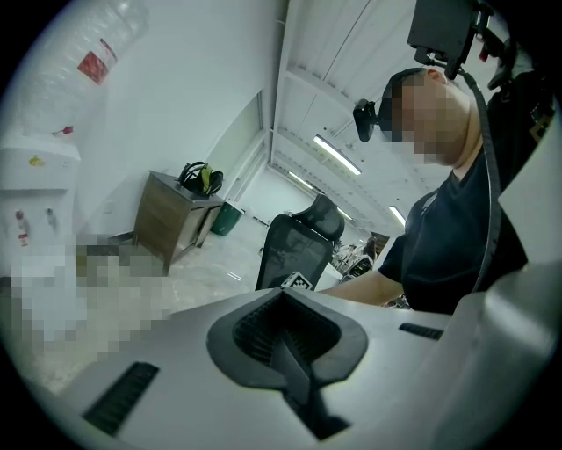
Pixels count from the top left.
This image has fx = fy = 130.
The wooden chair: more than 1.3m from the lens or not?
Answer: not in the image
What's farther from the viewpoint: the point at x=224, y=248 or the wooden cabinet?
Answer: the point at x=224, y=248
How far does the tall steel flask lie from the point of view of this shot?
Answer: tall steel flask not visible
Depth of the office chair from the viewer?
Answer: around 0.66m
